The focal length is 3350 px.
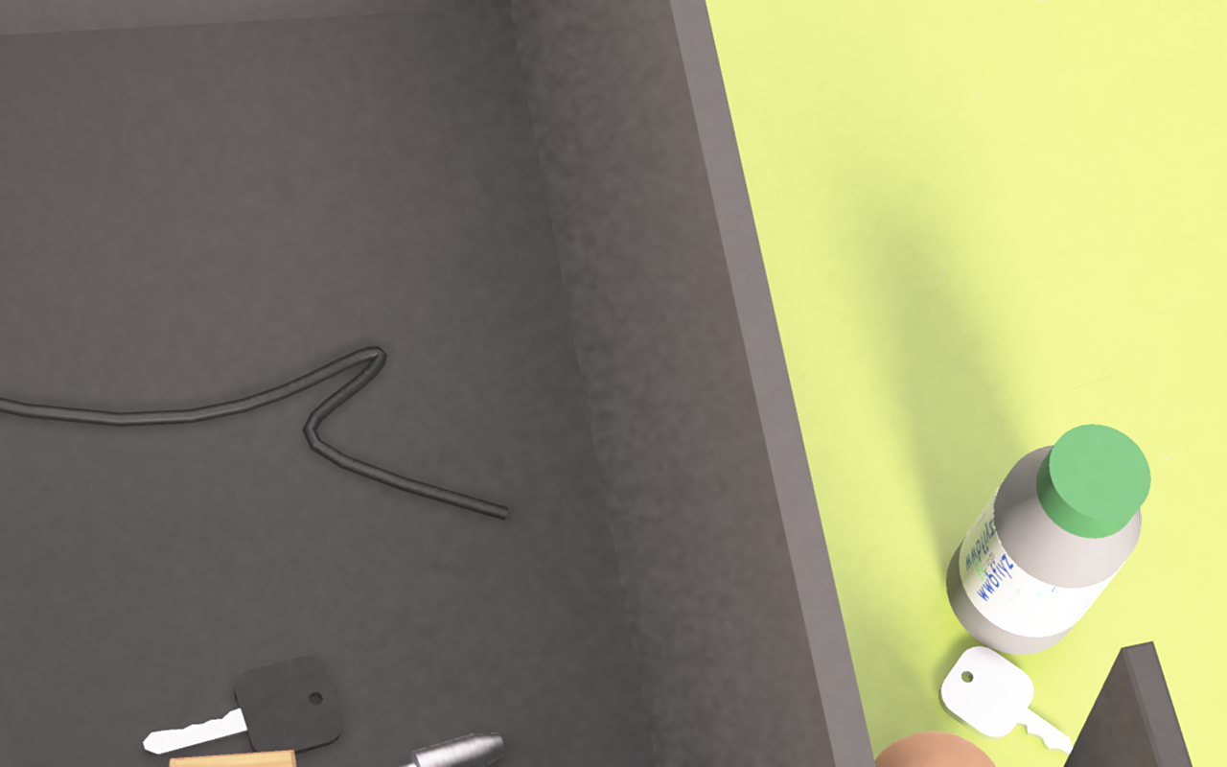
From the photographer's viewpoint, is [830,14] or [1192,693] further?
[830,14]

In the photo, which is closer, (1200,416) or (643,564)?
(643,564)

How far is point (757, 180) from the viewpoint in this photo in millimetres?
1074

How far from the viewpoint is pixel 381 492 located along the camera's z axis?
3.276 ft

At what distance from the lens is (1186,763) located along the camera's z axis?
779 millimetres

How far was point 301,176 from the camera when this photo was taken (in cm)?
104.1

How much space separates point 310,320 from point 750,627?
21.5 centimetres

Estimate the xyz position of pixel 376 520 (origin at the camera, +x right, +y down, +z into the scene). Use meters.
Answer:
(-0.070, 0.040, 0.994)

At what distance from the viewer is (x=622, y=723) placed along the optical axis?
3.215 feet

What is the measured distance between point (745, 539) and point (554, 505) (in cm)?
15.1

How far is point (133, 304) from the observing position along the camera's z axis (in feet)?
3.32

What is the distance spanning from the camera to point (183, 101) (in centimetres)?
104.6

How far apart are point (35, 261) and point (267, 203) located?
74mm

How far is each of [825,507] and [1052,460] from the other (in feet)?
0.33

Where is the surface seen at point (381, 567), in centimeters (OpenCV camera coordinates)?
(-6.8, 5.4, 98.8)

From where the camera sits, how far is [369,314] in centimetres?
102.4
